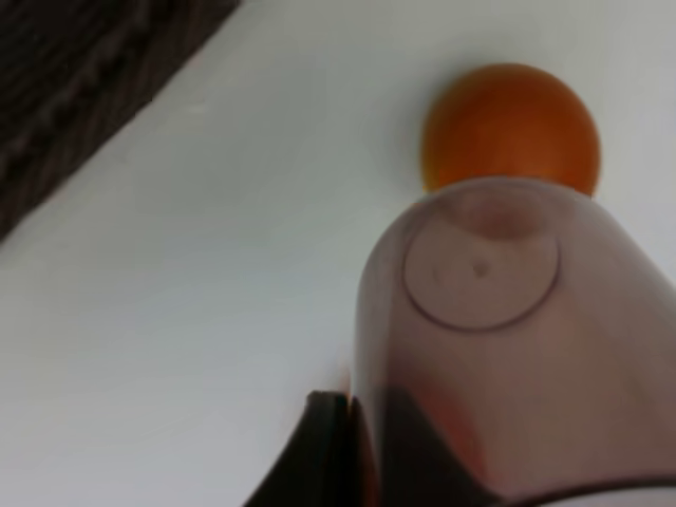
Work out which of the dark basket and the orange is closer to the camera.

the orange

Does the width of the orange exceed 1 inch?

yes

